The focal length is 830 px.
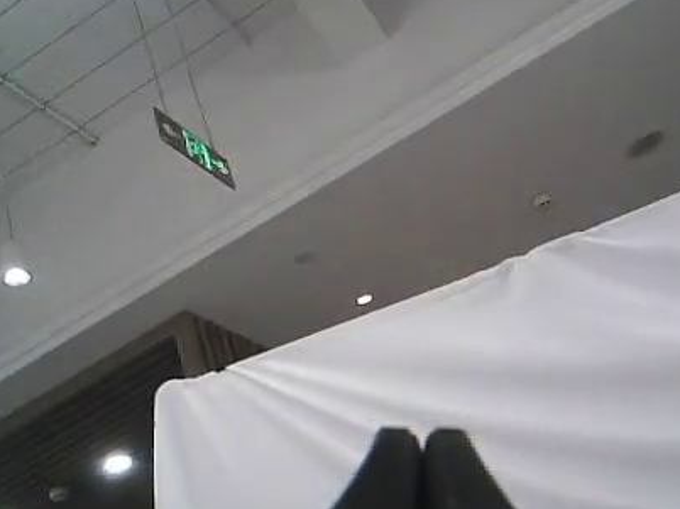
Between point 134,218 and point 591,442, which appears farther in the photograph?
point 134,218

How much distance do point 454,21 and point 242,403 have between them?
6.311 feet

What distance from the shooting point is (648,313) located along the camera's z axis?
1.160 m

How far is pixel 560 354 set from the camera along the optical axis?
3.912 ft

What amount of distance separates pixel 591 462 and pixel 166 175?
7.846 ft

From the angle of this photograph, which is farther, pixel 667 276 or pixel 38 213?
pixel 38 213

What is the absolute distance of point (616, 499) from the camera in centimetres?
110.5

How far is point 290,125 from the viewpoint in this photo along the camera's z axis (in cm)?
302.3

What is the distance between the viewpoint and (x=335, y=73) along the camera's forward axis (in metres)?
3.007

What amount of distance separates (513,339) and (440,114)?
1571 millimetres

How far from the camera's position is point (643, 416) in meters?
1.123

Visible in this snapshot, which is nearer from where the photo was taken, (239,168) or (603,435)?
(603,435)

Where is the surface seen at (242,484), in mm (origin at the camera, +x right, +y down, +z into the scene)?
(-144, 342, 1246)

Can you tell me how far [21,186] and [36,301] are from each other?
0.510 meters

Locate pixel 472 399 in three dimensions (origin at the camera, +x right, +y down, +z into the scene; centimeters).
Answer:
(19.7, 21.7, 122.3)

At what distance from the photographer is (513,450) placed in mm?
1177

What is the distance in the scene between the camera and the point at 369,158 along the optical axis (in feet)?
9.095

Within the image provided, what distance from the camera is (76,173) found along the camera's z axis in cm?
344.2

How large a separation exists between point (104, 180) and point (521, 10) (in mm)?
1716

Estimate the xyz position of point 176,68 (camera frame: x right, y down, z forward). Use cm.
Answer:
(-61.9, -70.9, 327.5)

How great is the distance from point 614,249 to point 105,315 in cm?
226.2
